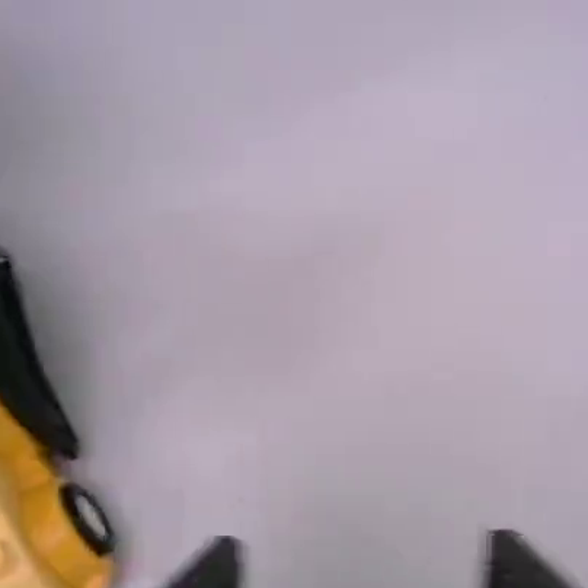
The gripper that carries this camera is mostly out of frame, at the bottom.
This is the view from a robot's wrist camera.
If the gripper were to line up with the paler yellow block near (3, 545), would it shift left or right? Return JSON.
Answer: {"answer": "left"}
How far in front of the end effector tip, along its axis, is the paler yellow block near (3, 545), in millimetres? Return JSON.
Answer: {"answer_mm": 53}
